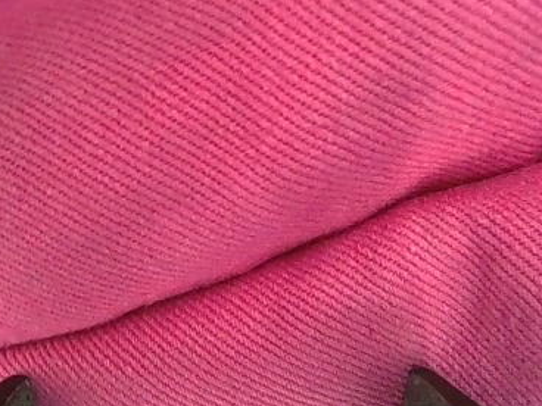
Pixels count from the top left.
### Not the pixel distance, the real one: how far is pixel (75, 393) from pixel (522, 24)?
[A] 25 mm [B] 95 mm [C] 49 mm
B

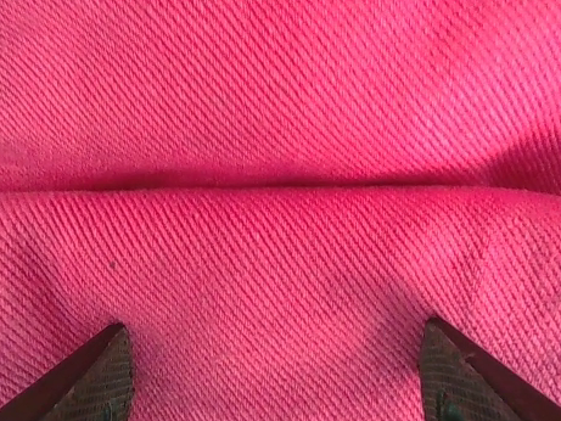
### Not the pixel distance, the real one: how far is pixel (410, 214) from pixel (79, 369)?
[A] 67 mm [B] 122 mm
A

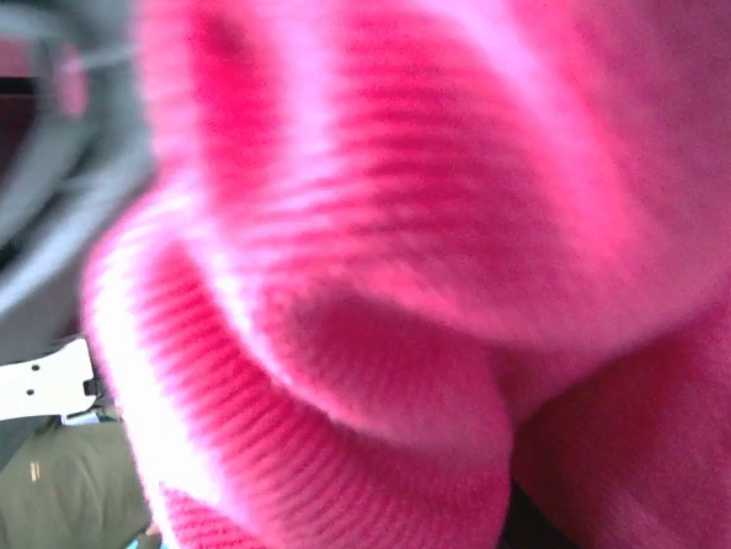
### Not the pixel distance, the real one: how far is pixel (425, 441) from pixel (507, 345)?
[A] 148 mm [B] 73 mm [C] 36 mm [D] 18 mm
D

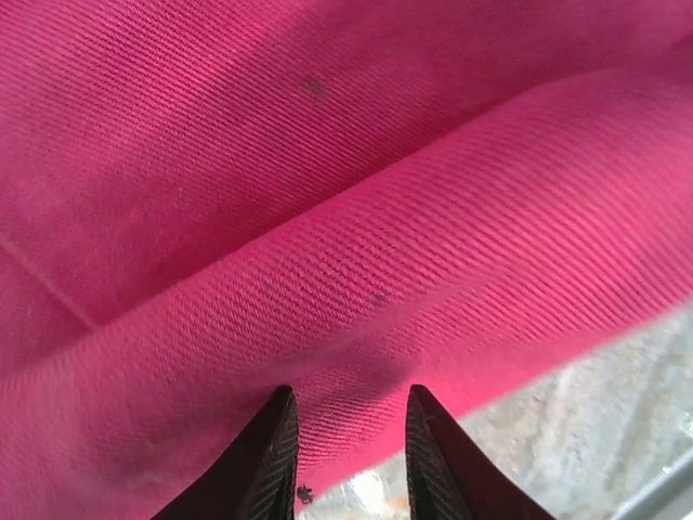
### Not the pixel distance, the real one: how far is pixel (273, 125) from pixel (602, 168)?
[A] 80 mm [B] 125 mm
A

